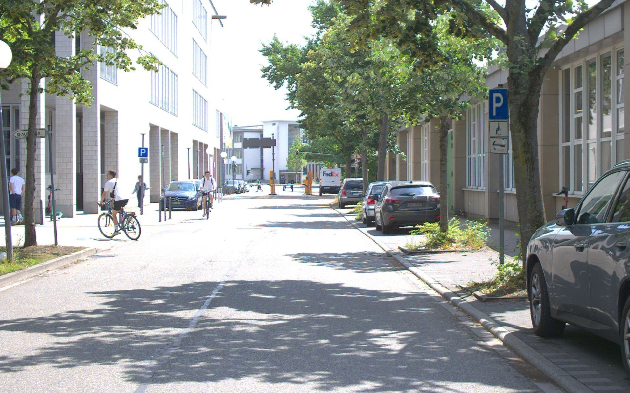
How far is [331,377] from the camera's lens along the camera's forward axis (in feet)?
28.5

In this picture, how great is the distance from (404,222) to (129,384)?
75.8ft

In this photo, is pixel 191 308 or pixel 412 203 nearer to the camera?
pixel 191 308

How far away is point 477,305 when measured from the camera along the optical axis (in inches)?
531

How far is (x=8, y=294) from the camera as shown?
15560 mm

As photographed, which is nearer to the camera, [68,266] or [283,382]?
[283,382]

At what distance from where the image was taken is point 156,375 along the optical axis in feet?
28.7

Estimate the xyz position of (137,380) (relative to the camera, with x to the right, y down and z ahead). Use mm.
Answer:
(-1337, 1426, 8568)

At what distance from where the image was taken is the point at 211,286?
16.2 m

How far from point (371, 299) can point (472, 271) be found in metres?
4.25

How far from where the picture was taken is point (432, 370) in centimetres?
920

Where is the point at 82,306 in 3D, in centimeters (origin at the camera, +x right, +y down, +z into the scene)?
(-283, 139, 1378)

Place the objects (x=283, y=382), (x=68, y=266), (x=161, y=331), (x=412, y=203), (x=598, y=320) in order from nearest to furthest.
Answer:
1. (x=283, y=382)
2. (x=598, y=320)
3. (x=161, y=331)
4. (x=68, y=266)
5. (x=412, y=203)

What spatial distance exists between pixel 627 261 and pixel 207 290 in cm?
847

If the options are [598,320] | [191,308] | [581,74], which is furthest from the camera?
[581,74]

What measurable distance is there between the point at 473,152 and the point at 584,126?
16.5m

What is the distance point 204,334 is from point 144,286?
5383mm

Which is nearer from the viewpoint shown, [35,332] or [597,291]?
[597,291]

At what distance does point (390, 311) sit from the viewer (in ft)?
43.5

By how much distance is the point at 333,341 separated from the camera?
1070 cm

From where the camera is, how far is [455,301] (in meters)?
14.5

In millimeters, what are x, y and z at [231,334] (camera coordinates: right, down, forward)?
(-797, 1389, 11069)

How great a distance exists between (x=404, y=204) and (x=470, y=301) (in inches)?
668
